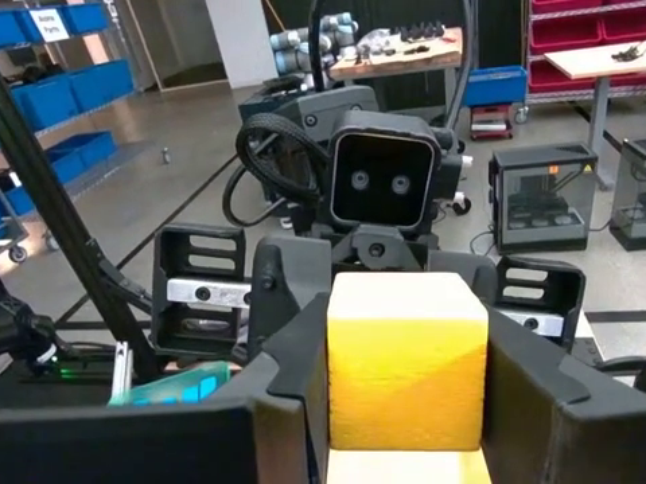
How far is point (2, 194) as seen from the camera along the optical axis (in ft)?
10.445

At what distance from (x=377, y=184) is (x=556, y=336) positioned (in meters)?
0.109

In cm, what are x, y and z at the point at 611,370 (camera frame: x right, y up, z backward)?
(40.2, -18.0, -56.8)

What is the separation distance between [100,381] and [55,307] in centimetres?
217.1

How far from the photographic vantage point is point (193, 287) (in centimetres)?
19.4

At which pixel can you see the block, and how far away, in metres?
(408, 356), 0.087 metres

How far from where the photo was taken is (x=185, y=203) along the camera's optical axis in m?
3.567

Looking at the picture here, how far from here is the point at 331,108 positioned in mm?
260

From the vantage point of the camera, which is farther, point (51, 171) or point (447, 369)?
point (51, 171)

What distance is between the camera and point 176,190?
3.817 m

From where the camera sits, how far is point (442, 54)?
7.256 ft

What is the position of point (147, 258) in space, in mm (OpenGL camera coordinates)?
(-1124, -109, -2905)

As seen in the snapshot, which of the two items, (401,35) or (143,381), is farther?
(401,35)

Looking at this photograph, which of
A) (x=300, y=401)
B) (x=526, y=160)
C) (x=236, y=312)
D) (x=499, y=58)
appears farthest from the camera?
(x=499, y=58)

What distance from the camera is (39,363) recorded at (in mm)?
838

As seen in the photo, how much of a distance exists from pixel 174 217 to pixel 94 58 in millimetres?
2021

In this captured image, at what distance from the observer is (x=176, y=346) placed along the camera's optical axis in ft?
0.653

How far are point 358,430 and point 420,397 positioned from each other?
15 mm
